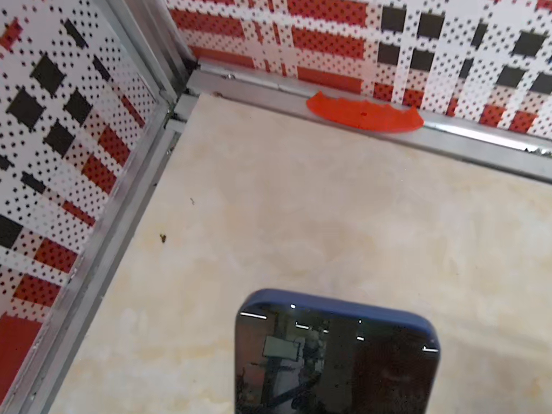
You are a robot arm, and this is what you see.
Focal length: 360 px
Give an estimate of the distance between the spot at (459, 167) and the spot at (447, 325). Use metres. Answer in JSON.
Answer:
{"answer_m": 0.133}
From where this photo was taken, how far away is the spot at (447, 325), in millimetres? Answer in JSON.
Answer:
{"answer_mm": 255}
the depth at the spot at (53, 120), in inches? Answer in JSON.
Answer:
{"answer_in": 13.3}
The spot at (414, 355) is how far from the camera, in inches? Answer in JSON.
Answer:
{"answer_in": 4.4}
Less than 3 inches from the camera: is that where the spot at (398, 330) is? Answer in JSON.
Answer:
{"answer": false}
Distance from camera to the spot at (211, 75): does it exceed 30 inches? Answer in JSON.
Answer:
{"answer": false}
